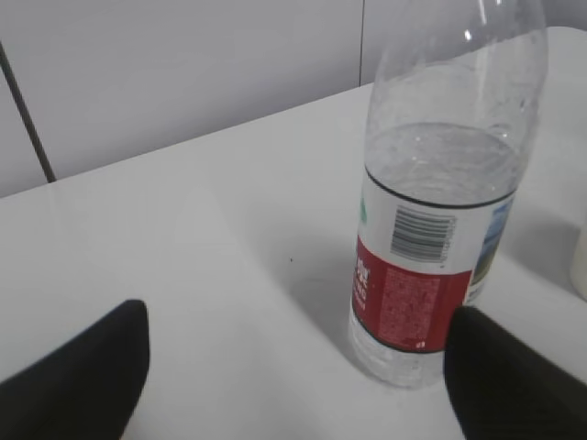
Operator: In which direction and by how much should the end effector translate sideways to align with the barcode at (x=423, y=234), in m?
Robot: 0.05 to the right
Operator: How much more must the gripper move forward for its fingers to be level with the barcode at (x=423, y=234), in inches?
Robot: 2
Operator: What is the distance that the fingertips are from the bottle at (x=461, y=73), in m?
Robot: 0.10
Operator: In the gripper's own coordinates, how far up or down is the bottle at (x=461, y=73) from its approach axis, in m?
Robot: 0.06 up
